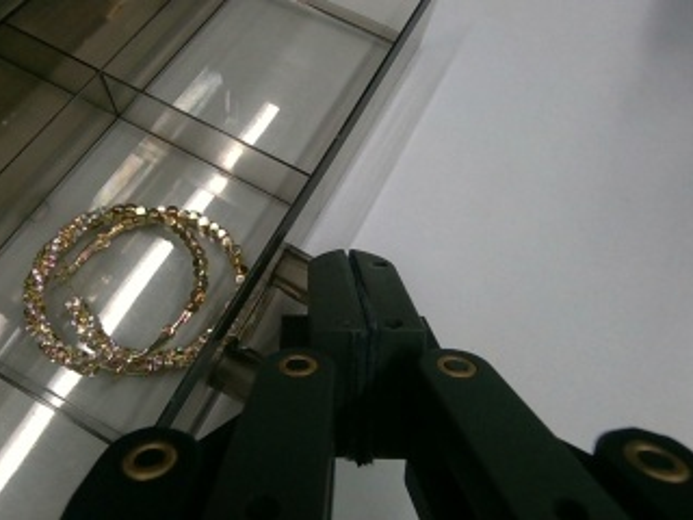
1. What is the depth value of the point at (x=538, y=271), in mm?
137 mm.
2. What is the depth value of the point at (x=689, y=113), in mm?
169 mm.
3. What is the depth value of the point at (x=501, y=343), in mm?
128 mm.
